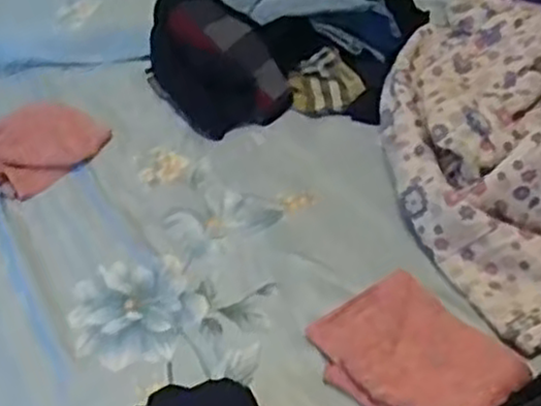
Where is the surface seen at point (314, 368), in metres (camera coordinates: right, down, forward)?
(0.060, 0.224, 1.045)

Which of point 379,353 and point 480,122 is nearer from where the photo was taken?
point 379,353

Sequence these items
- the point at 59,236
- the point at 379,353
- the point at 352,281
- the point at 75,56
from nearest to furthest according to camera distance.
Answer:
the point at 379,353, the point at 352,281, the point at 59,236, the point at 75,56

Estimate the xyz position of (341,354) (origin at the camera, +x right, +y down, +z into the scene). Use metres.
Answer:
(0.093, 0.200, 1.013)

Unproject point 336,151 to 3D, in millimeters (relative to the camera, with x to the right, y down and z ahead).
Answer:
(112, -88, 1307)

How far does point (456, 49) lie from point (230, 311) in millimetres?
619

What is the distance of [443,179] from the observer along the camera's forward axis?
1.12m

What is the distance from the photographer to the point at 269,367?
1063 millimetres

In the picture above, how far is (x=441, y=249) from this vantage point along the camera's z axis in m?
1.10

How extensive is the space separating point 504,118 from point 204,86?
522 millimetres

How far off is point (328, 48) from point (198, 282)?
0.54m

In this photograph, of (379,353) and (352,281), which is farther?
(352,281)

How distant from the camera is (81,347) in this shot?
43.21 inches

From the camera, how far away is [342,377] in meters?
1.00

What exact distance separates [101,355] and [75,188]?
36.1cm

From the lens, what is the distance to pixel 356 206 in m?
1.24

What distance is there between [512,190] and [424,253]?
0.507 ft

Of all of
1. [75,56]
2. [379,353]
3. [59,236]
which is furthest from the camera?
[75,56]

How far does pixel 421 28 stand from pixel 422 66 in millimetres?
149

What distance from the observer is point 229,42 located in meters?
1.36

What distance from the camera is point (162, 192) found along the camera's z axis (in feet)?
4.13

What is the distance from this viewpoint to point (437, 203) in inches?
43.56

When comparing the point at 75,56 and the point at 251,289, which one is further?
the point at 75,56
